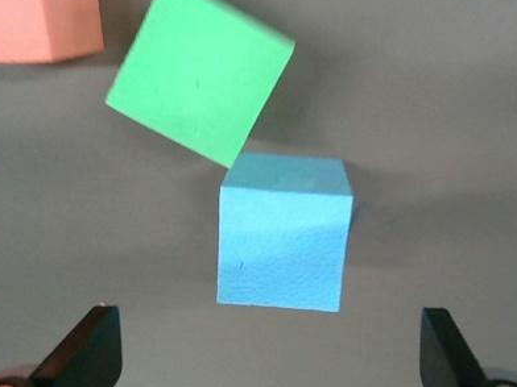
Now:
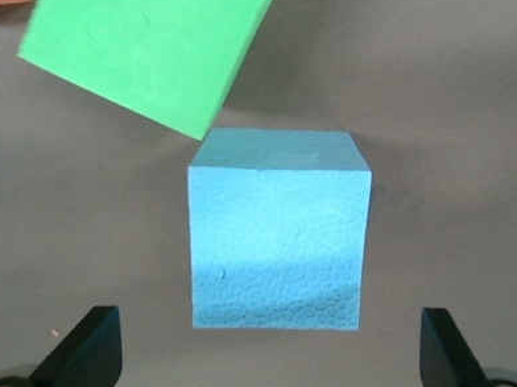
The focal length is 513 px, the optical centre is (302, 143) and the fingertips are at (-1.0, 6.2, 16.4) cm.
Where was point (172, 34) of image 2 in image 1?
[214, 93]
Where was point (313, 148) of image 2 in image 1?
[312, 173]
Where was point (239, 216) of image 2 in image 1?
[255, 224]
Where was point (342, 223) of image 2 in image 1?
[329, 232]
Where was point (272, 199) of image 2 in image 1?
[279, 213]
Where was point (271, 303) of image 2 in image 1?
[274, 288]
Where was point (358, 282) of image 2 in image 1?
[339, 276]
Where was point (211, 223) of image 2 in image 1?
[234, 227]
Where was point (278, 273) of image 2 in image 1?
[281, 266]
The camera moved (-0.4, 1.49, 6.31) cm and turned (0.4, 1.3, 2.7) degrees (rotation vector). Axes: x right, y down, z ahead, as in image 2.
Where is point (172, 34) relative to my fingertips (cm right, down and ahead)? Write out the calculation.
In image 1: (214, 93)
Lens distortion: small
Without the rotation = (214, 93) rotated by (-0.4, -1.3, -2.7) degrees = (200, 101)
Disparity in y = 101 - 34 = 67 px
Pixels from centre = 101 - 143 = -42 px
Depth = (focal length · move down - pixels from centre · move ahead) / disparity = (513 · 1.49 - (-42) · 6.31) / 67 = (764.37 - (-265.02)) / 67 = 1029.39 / 67 = 15.4 cm
Right of the camera = (x - centre x) · depth / focal length = (172 - 302) · 15.4 / 513 = -3.9 cm
Down from the camera = (y - centre y) · depth / focal length = (34 - 143) · 15.4 / 513 = -3.3 cm
Offset = (right, down, depth) - fingertips = (-3.9, -3.3, 15.4) - (-1.0, 6.2, 16.4) = (-2.9, -9.5, -1.0) cm
Between the fingers? no
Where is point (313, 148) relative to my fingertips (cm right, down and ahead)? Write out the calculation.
In image 1: (312, 173)
Lens distortion: small
Without the rotation = (312, 173) rotated by (-0.4, -1.3, -2.7) degrees = (302, 176)
Disparity in y = 176 - 148 = 28 px
Pixels from centre = 176 - 143 = 33 px
Depth = (focal length · move down - pixels from centre · move ahead) / disparity = (513 · 1.49 - 33 · 6.31) / 28 = (764.37 - 208.23) / 28 = 556.14 / 28 = 19.9 cm
Right of the camera = (x - centre x) · depth / focal length = (313 - 302) · 19.9 / 513 = 0.4 cm
Down from the camera = (y - centre y) · depth / focal length = (148 - 143) · 19.9 / 513 = 0.2 cm
Offset = (right, down, depth) - fingertips = (0.4, 0.2, 19.9) - (-1.0, 6.2, 16.4) = (1.4, -6.0, 3.5) cm
Between the fingers? no
